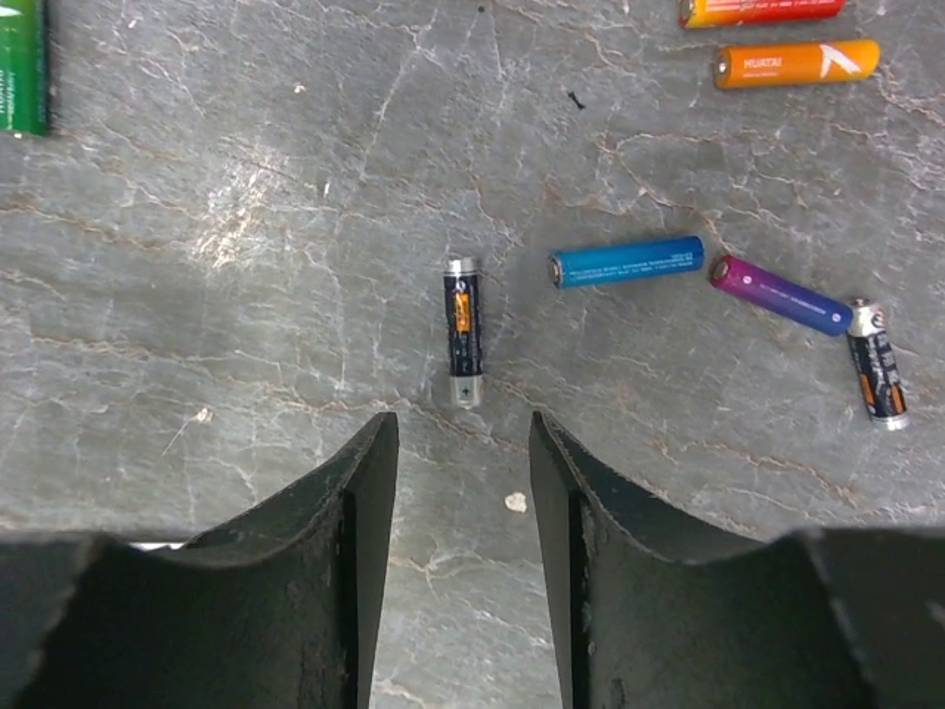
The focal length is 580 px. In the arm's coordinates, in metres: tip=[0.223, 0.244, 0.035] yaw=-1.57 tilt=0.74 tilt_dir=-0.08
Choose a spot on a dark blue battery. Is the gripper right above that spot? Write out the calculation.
Dark blue battery: pixel (628, 262)
Going straight down, the gripper lands at: (456, 405)
Offset right in the picture ~ 0.048 m
Offset up in the picture ~ 0.042 m
Picture right, in the arm's axes = (cos(yaw), sin(yaw)) = (cos(-1.57), sin(-1.57)) = (0.001, -1.000)
Picture up, in the arm's axes = (-sin(yaw), cos(yaw)) = (1.000, 0.001)
Move = offset right * picture right + offset up * picture up = 0.048 * (0.001, -1.000) + 0.042 * (1.000, 0.001) = (0.042, -0.048) m
Goal = tip + move = (0.223, 0.244) + (0.042, -0.048) = (0.265, 0.196) m
Distance to move = sqrt(0.042**2 + (-0.048)**2) = 0.064 m
Lined up (within 0.02 m)? 0.064 >= 0.02, so no
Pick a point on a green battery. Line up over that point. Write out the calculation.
Green battery: pixel (24, 111)
Going straight down, the gripper lands at: (456, 405)
Offset right in the picture ~ -0.109 m
Offset up in the picture ~ 0.080 m
Picture right, in the arm's axes = (cos(yaw), sin(yaw)) = (cos(-1.57), sin(-1.57)) = (0.001, -1.000)
Picture up, in the arm's axes = (-sin(yaw), cos(yaw)) = (1.000, 0.001)
Move = offset right * picture right + offset up * picture up = -0.109 * (0.001, -1.000) + 0.080 * (1.000, 0.001) = (0.080, 0.109) m
Goal = tip + move = (0.223, 0.244) + (0.080, 0.109) = (0.303, 0.353) m
Distance to move = sqrt(0.080**2 + 0.109**2) = 0.135 m
Lined up before the move (within 0.02 m)? 0.135 >= 0.02, so no
